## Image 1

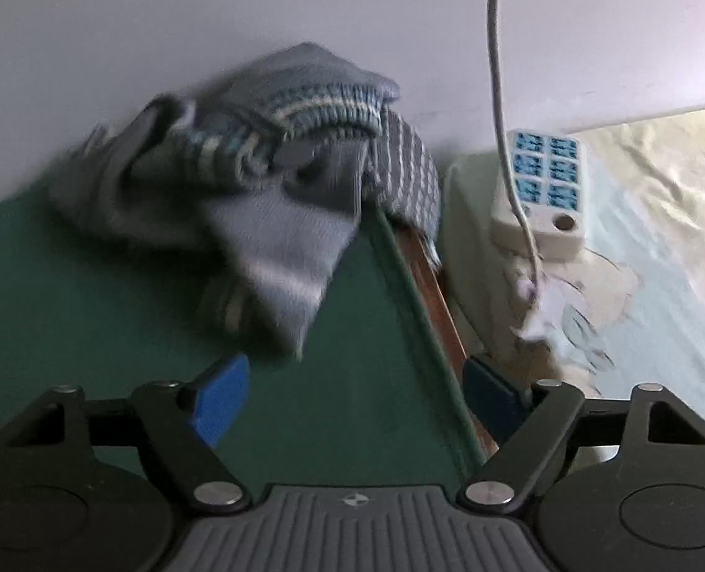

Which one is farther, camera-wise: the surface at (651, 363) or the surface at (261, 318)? the surface at (651, 363)
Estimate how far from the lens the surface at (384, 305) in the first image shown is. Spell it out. twenty-five centimetres
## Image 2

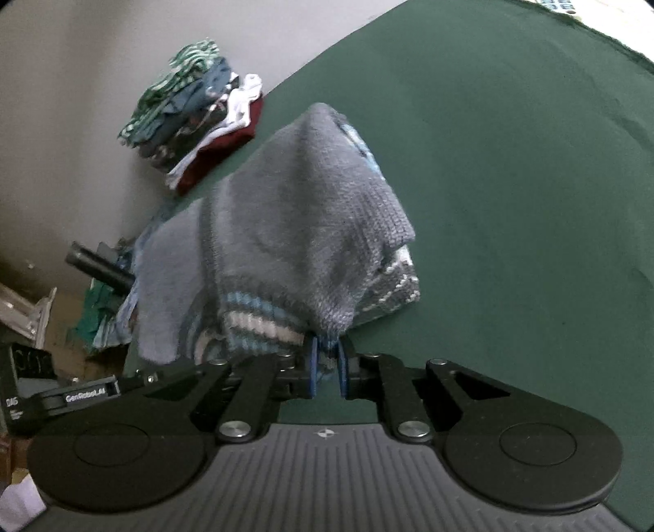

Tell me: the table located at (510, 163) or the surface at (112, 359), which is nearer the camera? the table located at (510, 163)
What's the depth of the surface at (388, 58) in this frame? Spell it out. thirty-three centimetres
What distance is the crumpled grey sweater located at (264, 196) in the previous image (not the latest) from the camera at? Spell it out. twenty-eight centimetres
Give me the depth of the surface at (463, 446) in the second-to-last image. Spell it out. twenty centimetres
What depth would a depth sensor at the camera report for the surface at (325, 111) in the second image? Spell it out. sixteen centimetres
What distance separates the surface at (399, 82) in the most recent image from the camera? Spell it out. twenty-eight centimetres
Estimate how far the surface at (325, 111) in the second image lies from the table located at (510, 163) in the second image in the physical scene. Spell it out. eleven centimetres
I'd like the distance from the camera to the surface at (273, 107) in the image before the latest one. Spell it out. thirty centimetres
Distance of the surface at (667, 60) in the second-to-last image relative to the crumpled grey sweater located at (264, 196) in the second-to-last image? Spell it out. fifty-six centimetres
